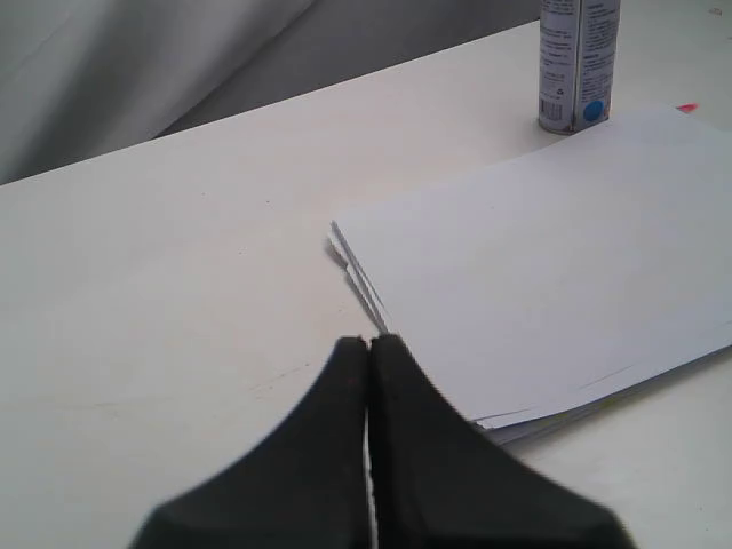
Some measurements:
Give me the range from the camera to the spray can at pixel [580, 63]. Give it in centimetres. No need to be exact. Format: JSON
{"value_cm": 46}
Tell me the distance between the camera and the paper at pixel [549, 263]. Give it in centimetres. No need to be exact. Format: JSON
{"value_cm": 36}
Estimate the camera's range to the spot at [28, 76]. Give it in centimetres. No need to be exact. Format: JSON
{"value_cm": 76}
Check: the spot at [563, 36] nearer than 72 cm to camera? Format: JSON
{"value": true}
